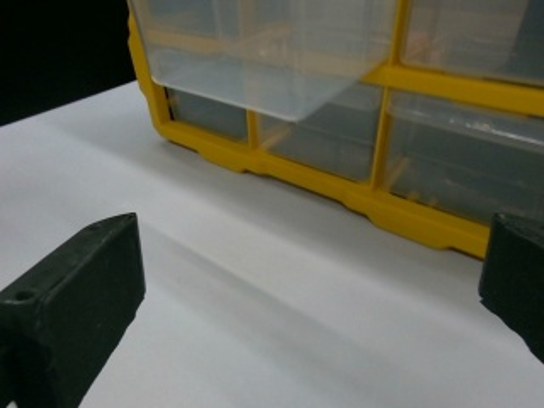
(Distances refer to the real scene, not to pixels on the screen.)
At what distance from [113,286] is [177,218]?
0.23 m

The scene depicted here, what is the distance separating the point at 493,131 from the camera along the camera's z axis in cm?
20.2

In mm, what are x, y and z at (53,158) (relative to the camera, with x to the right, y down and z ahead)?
(-235, -48, 398)

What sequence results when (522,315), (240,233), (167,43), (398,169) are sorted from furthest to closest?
(240,233), (398,169), (167,43), (522,315)

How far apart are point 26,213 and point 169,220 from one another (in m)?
0.13

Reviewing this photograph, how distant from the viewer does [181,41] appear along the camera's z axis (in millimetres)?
195

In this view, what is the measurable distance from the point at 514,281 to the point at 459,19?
0.552 ft

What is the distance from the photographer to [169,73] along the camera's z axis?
0.21 meters

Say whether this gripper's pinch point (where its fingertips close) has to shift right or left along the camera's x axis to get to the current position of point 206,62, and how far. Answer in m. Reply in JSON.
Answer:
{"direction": "left", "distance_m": 0.045}

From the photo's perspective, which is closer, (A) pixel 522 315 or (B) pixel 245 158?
(A) pixel 522 315

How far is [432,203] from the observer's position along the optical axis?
10.32 inches

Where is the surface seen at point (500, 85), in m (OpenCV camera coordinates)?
(0.123, -0.064, 0.196)

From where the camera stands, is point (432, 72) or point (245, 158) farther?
point (245, 158)

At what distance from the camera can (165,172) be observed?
14.35 inches

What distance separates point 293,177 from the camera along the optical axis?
0.32 meters

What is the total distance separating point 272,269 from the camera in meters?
0.26

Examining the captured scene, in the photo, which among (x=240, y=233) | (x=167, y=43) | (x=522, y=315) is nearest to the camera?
(x=522, y=315)

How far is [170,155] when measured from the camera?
1.290 ft

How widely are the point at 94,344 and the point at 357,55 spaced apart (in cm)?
18.8

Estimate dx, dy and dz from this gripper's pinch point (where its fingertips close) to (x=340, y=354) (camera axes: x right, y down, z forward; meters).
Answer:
(0.027, 0.075, 0.091)

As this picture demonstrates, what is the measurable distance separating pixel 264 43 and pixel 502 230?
12.3 centimetres

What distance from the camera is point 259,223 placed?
0.30 metres

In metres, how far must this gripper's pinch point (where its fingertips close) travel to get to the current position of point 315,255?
0.16

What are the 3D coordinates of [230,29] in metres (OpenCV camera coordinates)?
(-0.019, -0.080, 0.170)

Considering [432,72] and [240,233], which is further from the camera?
[240,233]

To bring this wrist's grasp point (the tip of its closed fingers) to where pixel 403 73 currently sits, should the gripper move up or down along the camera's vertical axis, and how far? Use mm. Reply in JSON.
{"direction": "up", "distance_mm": 87}

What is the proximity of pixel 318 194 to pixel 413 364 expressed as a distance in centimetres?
16.2
